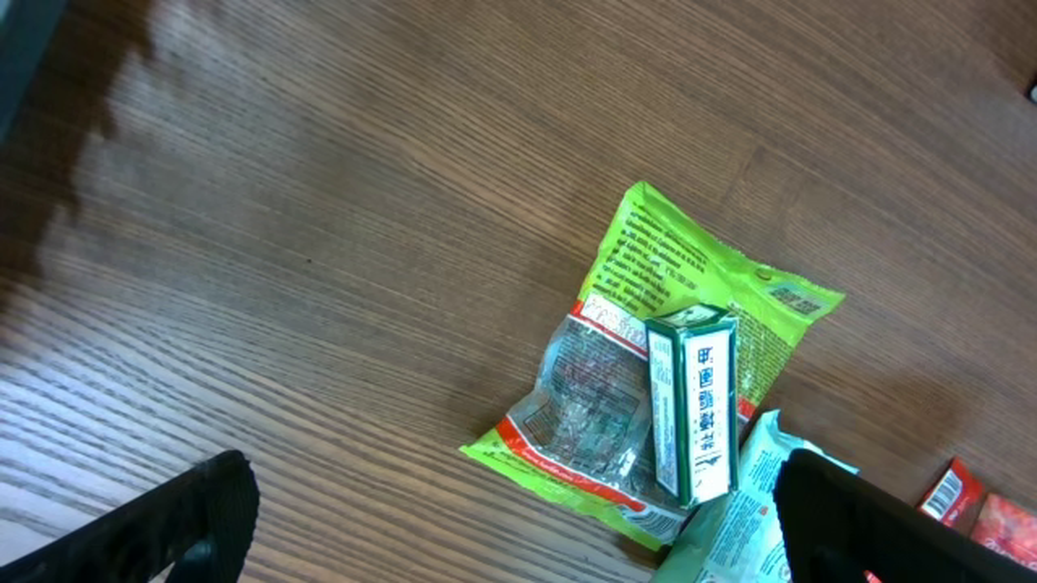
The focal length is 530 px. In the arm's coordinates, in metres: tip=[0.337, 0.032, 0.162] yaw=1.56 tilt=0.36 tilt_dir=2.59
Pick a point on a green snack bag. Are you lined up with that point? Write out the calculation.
Green snack bag: pixel (571, 444)
Spot straight below the gripper: (451, 309)
Gap right in the image ≈ 0.055 m
Gap up in the image ≈ -0.062 m
Image right, in the arm's axes = (cos(yaw), sin(yaw)) = (cos(1.56), sin(1.56)) = (0.011, 1.000)
Image up, in the arm's axes = (-sin(yaw), cos(yaw)) = (-1.000, 0.011)
Move = gap right × image right + gap up × image up = 0.055 × (0.011, 1.000) + (-0.062) × (-1.000, 0.011) = (0.063, 0.054) m
Goal = tip + move = (0.337, 0.032) + (0.063, 0.054) = (0.400, 0.086) m
Distance to move = √(0.063² + 0.054²) = 0.083 m
Lined up (within 0.02 m)? 0.083 ≥ 0.02, so no
